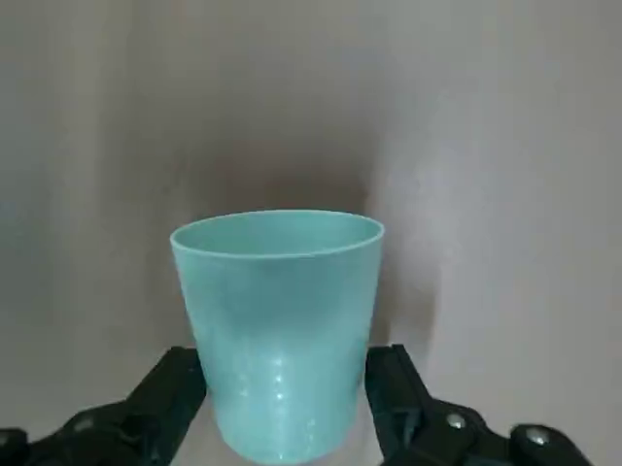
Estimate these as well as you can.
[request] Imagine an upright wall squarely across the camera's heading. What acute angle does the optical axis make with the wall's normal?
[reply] 83 degrees
